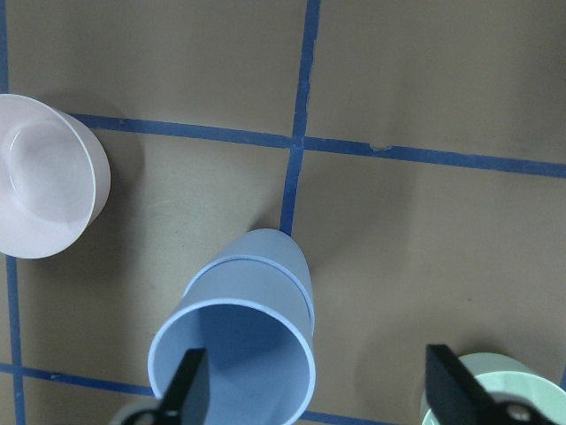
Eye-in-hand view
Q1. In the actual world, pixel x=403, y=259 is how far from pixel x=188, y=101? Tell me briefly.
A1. Roughly 208 mm in a straight line.

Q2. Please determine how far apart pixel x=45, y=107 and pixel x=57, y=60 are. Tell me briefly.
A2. I get 53 mm.

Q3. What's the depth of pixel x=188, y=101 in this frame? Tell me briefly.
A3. Somewhere near 314 mm.

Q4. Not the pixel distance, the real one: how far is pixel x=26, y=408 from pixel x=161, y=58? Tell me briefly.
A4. 350 mm

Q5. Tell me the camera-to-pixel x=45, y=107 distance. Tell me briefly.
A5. Somewhere near 288 mm.

